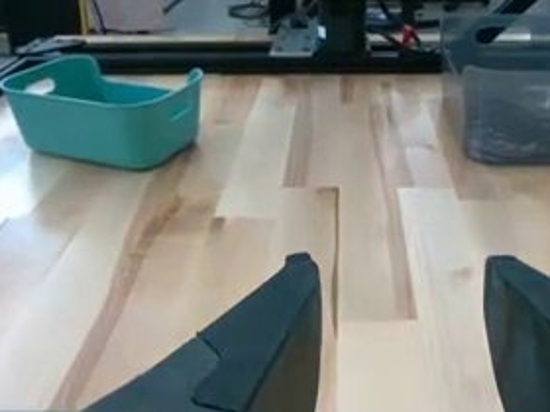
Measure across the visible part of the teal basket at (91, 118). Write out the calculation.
True size ≈ 15.2 cm
Edge pixels: (8, 102), (200, 123)
Size in pixels = √((200 − 8)² + (123 − 102)²) = 193 px
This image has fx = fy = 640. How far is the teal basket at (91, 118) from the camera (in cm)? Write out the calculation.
Distance from the camera = focal length × true size / size in pixels = 640 × 15.2 / 193 = 50.4 cm
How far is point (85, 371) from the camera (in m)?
0.310
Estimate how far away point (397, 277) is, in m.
0.380
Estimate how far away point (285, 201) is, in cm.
46.3
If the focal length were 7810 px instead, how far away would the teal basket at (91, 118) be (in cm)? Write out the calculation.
Distance from the camera = focal length × true size / size in pixels = 7810 × 15.2 / 193 = 615.1 cm
